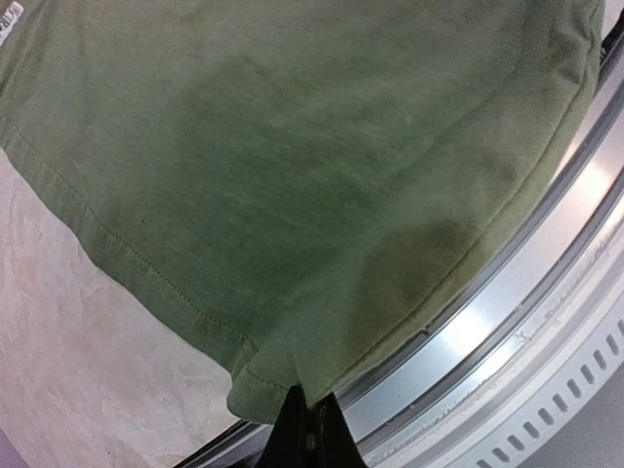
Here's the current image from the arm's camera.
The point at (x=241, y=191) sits 14.9 centimeters from the camera.
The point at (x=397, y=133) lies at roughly 13.7 centimeters from the camera.
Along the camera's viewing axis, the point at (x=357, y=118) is 14.0 centimeters out.
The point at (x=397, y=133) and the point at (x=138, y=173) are 13.0 centimeters apart.
